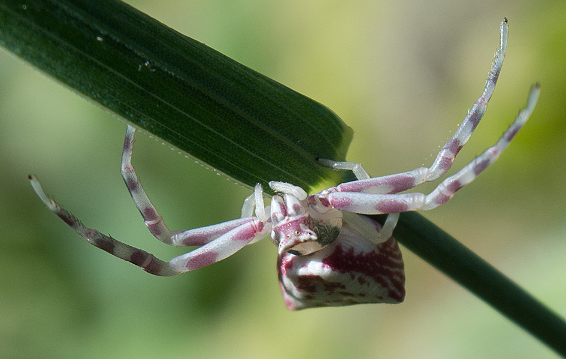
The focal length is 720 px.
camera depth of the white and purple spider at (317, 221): 3.1 centimeters.
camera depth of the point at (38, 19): 2.4 centimeters.
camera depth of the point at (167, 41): 2.6 centimeters.
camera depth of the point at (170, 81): 2.6 centimeters.
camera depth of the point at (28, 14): 2.4 centimeters.
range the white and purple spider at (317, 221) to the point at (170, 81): 0.9 centimeters.
